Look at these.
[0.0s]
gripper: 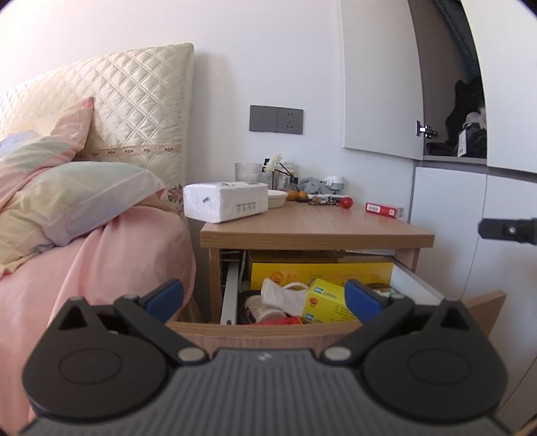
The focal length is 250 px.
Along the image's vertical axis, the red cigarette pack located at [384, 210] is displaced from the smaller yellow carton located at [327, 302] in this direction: up.
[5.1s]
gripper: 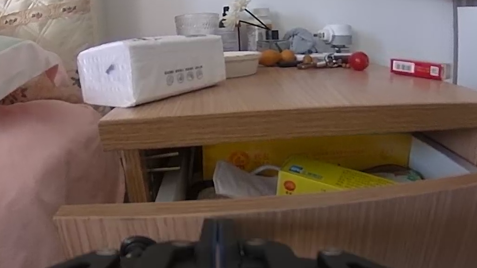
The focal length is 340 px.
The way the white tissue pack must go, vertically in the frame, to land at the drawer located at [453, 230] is down.
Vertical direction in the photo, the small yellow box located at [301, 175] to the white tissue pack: up.
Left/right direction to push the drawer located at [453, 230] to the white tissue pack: left.
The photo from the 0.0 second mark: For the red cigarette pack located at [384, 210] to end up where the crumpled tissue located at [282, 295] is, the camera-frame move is 243 mm left, 132 mm down and 174 mm back.
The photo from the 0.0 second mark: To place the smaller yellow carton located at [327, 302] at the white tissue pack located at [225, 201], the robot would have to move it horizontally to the left in the image.
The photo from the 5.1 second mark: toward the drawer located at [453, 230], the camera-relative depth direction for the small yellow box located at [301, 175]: closer
